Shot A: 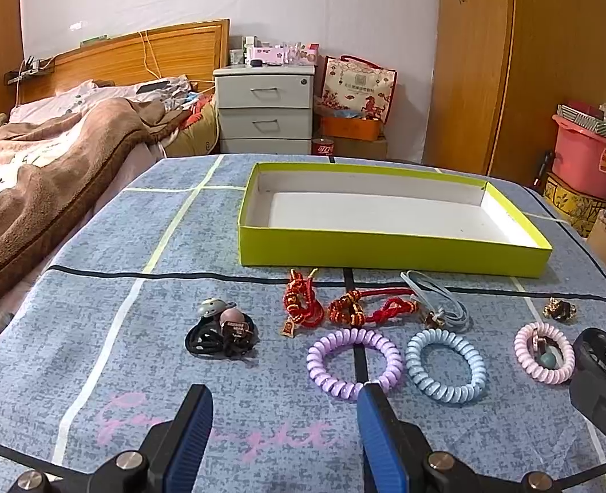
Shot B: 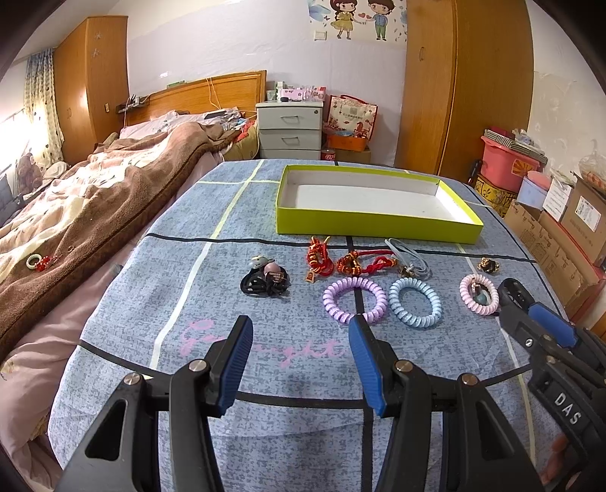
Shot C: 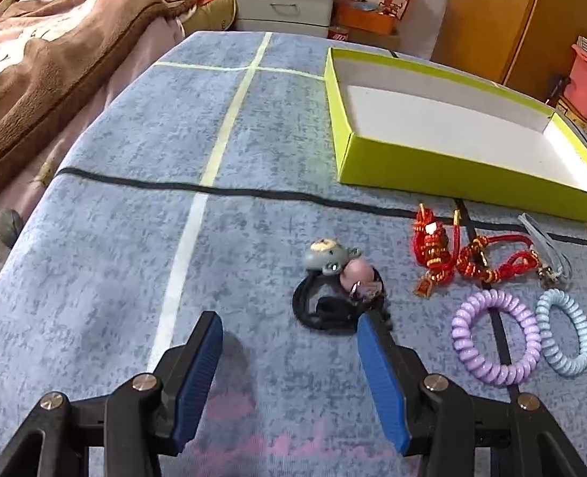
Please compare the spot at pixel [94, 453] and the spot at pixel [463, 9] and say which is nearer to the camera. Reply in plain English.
From the camera's viewpoint, the closer of the spot at pixel [94, 453] and the spot at pixel [463, 9] is the spot at pixel [94, 453].
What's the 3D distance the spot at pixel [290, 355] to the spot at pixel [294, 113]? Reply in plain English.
Between the spot at pixel [290, 355] and the spot at pixel [294, 113], the distance is 17.4 centimeters.
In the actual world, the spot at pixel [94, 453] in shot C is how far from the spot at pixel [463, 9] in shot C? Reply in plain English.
Going straight from the spot at pixel [94, 453] in shot C to the spot at pixel [463, 9] in shot C covers 170.9 centimeters.
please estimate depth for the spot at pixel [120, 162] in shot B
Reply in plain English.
Relative to the camera, the spot at pixel [120, 162] in shot B sits at a depth of 81.0 centimeters.
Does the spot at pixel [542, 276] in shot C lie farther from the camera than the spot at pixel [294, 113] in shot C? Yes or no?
no
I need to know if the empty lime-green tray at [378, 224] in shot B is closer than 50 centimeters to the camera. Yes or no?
yes
